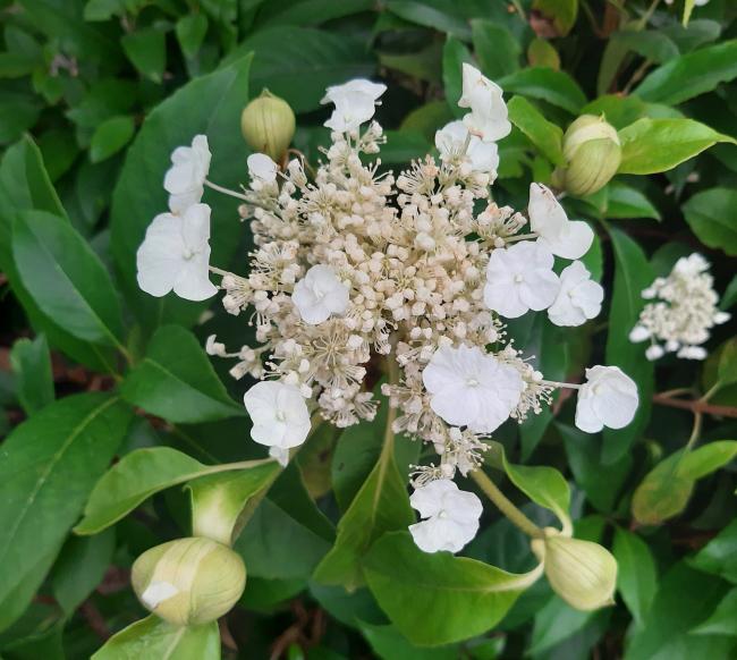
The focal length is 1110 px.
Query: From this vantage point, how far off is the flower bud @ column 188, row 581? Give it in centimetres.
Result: 28.5
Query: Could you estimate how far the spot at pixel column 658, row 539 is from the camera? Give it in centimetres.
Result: 41.6
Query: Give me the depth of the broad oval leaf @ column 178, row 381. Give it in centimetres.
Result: 33.1
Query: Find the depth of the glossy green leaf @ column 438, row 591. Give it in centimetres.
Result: 32.7
